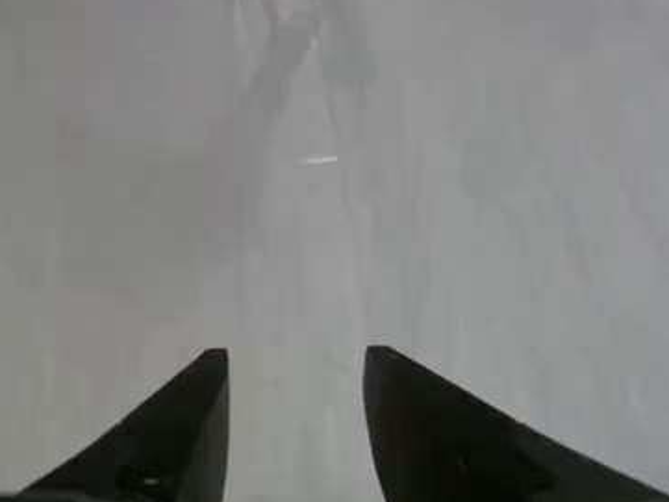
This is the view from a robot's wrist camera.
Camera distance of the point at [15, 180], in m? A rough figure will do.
0.21
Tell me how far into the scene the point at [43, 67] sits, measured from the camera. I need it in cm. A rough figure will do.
24
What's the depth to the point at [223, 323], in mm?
185
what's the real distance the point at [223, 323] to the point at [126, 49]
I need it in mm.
140
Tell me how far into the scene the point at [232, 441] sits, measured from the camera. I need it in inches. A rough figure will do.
7
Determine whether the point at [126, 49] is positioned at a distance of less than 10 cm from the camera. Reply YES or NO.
NO
